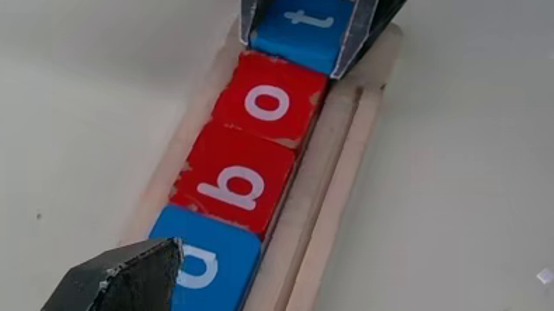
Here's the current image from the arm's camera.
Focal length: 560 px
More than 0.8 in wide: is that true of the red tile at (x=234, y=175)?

Yep

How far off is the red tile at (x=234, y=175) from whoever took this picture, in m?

~0.169 m

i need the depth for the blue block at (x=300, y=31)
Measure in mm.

~190 mm

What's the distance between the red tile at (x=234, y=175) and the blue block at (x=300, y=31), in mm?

~59 mm

